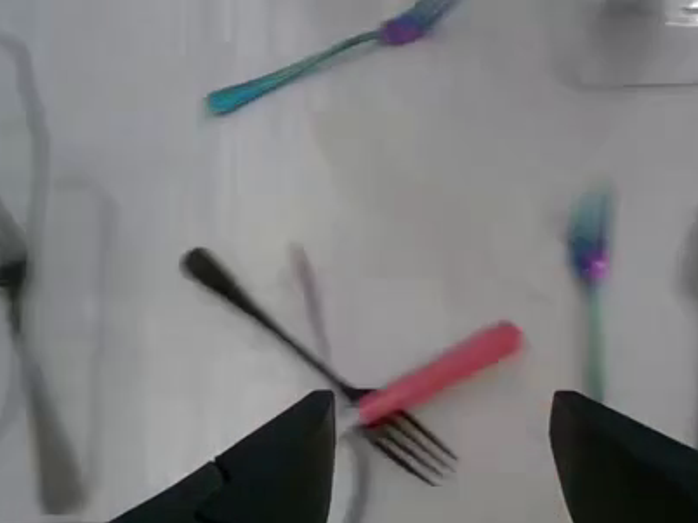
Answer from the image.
Q: Which direction, left or right, do you sweep the red handle at (493, 344) to get it closer to the gripper, as the camera sees it?
a) right
b) left
A: b
Q: Counting pixel columns from the left edge, does the red handle at (493, 344) come before the middle column?
a) no
b) yes
A: a
